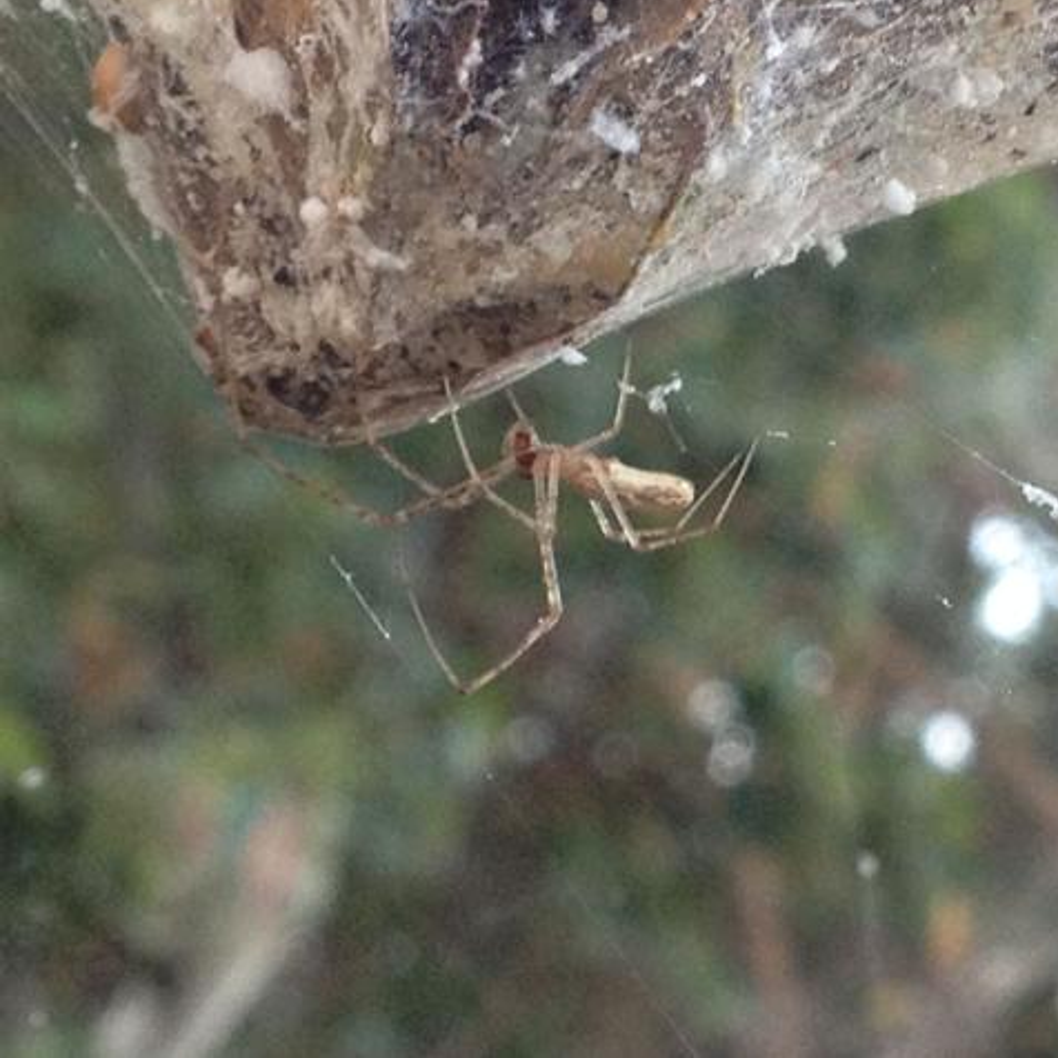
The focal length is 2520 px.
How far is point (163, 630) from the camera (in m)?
0.104
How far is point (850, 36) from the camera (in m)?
0.059
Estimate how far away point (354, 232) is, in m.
0.058
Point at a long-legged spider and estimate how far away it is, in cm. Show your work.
Pixel: (541, 521)
Opposite edges: (252, 450), (745, 476)
Span in pixels = √((745 - 252)² + (476 - 450)²) = 494 px
Physical span ≈ 1.6 cm
Distance from the camera = focal length × physical span / span in pixels = 2520 × 1.6 / 494 = 8.2 cm
